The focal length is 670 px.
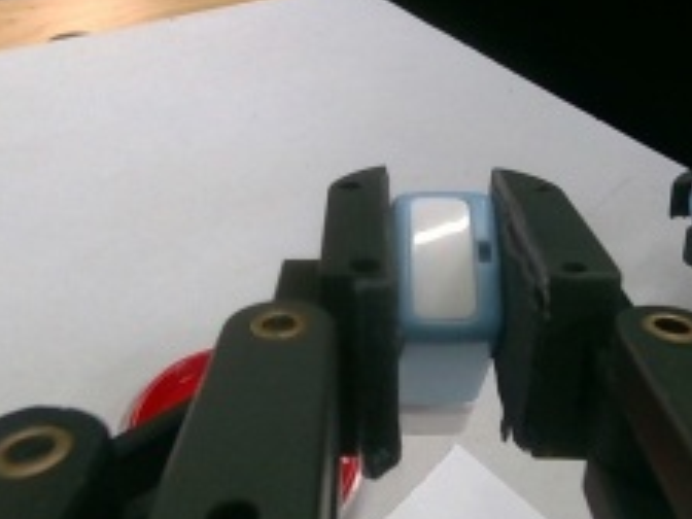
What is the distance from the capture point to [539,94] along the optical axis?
20.05 inches

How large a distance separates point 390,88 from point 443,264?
0.38 m

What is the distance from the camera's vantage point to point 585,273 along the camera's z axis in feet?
0.26

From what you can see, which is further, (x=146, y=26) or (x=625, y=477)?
(x=146, y=26)

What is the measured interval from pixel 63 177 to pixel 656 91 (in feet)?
2.22

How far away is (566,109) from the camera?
502 mm

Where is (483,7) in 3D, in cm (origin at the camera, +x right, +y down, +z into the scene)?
(17.6, -31.8, 85.2)

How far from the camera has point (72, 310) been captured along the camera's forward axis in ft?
0.86

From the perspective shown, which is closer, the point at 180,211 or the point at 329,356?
the point at 329,356

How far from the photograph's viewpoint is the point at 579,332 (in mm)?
81

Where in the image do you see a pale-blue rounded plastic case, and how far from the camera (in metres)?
[443, 282], 0.098 metres

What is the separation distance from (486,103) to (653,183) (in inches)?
5.02

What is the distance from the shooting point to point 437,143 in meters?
0.42

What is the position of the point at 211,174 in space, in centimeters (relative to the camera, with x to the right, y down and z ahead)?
(-6.6, -4.2, 34.3)

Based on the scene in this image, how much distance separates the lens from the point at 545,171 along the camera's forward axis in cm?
42.2

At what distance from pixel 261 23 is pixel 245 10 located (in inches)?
0.72

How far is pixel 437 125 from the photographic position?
1.429 ft

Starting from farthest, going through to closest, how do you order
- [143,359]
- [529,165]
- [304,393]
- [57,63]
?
[529,165]
[57,63]
[143,359]
[304,393]
